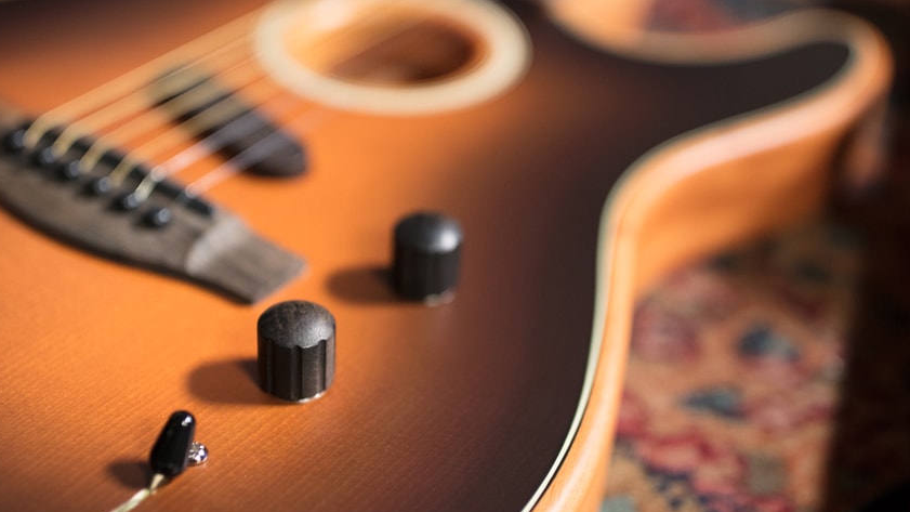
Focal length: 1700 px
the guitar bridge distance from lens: 0.45 metres
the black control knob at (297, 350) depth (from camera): 0.39 metres
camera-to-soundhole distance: 0.58 metres
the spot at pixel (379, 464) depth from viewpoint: 0.39 metres
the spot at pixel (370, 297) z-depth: 0.43 metres
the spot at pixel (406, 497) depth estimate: 0.38 metres
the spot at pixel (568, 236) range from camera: 0.46 metres
